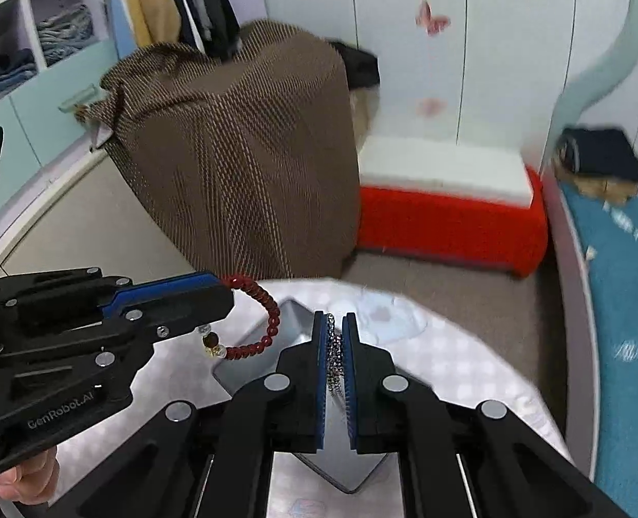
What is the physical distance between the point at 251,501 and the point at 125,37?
1.053 m

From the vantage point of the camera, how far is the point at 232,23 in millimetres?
916

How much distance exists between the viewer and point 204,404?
0.278 m

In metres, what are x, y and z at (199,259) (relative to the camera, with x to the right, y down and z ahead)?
(-0.387, 0.004, 0.974)

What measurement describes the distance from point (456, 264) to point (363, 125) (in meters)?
0.680

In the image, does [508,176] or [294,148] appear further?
[508,176]

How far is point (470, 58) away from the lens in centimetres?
85.8

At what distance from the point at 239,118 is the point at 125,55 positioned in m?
0.552

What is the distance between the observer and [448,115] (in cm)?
105.9

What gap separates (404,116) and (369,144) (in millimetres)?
186

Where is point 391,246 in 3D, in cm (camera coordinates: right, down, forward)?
(27.5, -4.6, 118.2)

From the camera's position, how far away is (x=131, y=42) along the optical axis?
0.642 meters

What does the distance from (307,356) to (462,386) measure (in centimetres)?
22.3

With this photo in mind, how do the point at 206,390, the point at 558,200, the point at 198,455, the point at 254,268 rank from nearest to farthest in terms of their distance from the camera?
the point at 198,455 < the point at 206,390 < the point at 254,268 < the point at 558,200

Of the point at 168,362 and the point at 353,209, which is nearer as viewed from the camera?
the point at 168,362

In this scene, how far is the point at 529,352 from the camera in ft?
2.897

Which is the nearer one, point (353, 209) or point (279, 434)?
point (279, 434)

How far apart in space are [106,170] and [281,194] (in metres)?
0.522

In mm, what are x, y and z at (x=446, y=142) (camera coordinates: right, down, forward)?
(505, -458, 1127)

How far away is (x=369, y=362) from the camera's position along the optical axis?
0.301 ft

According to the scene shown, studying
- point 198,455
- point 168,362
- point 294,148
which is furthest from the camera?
point 294,148

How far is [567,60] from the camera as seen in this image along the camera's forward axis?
679 mm

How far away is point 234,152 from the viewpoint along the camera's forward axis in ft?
1.845
